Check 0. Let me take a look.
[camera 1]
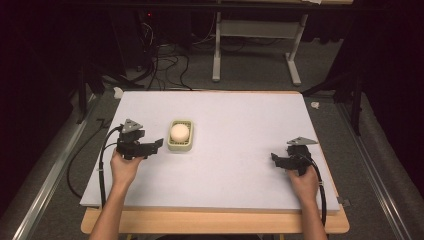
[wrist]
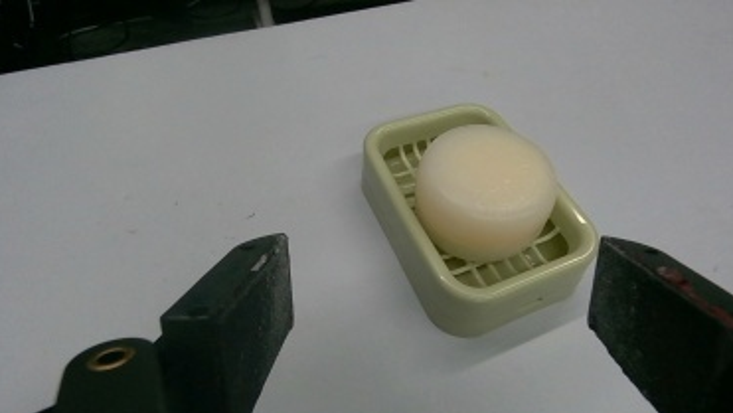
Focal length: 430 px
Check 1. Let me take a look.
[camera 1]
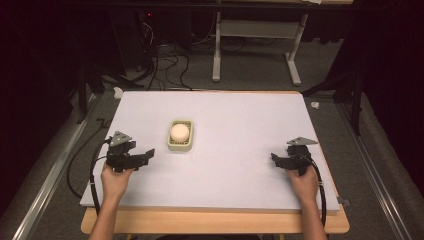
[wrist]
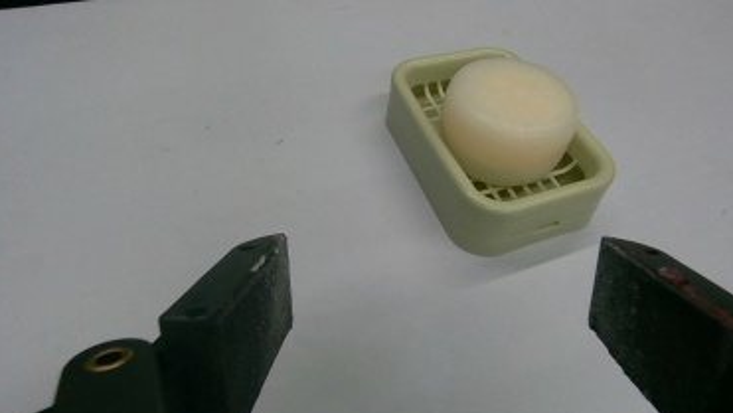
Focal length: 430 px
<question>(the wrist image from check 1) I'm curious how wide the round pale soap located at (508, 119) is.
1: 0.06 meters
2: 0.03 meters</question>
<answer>1</answer>
